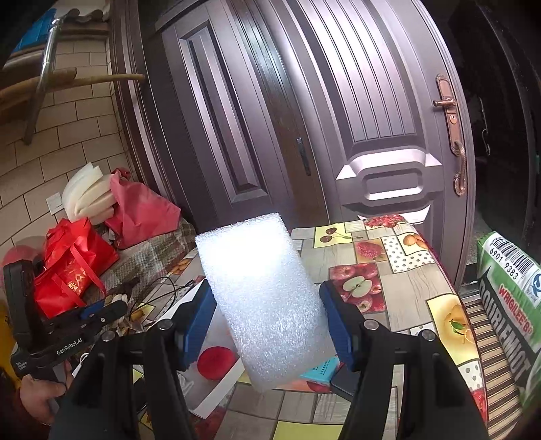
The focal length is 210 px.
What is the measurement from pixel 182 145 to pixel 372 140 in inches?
35.68

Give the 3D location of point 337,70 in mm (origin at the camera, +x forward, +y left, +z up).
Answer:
(643, -286, 656)

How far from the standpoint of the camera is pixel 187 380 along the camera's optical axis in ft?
0.931

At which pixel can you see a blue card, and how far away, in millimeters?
(321, 371), 248 millimeters

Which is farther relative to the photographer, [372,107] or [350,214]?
[350,214]

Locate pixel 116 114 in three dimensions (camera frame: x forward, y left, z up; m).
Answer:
(0.879, 0.935, 0.706)

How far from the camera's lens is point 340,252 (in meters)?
0.555

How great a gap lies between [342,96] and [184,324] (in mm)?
919

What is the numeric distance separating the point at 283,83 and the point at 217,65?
0.425 metres

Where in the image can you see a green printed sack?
[511, 305]

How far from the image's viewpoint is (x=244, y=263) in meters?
0.111

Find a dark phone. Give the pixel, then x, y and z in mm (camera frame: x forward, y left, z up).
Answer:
[343,379], at (217, -103, -205)

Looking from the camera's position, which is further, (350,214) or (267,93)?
(350,214)

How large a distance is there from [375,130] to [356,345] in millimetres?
891

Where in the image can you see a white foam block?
(264, 298)

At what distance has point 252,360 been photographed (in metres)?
0.090

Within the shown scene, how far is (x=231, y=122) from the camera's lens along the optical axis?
0.893m

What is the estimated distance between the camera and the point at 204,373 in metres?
0.278

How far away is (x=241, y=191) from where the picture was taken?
105.0 cm

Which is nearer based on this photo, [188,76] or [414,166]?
[414,166]

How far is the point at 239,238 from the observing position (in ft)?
0.388
